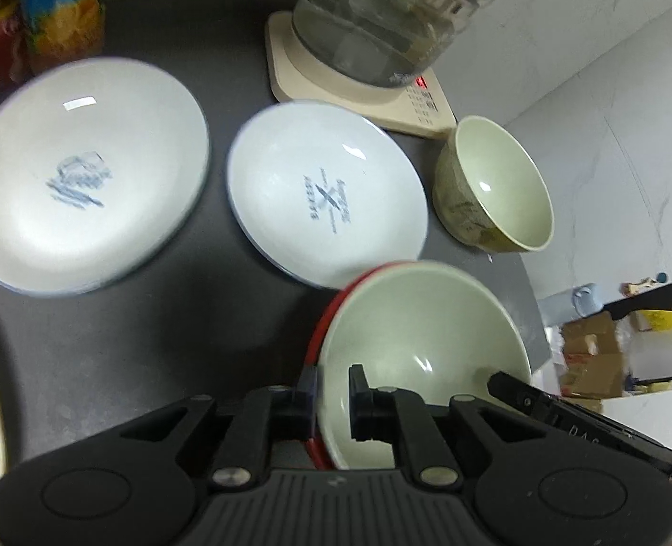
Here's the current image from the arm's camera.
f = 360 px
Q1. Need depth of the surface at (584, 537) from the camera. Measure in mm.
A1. I'd say 34 mm.

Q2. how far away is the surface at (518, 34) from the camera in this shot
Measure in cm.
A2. The depth is 50.1 cm.

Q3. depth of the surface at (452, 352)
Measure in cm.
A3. 22.5 cm.

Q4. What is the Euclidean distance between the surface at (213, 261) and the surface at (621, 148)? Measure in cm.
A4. approx 95.2 cm

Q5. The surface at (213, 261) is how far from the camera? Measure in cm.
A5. About 24.7 cm from the camera.

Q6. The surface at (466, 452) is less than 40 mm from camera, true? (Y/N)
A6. N

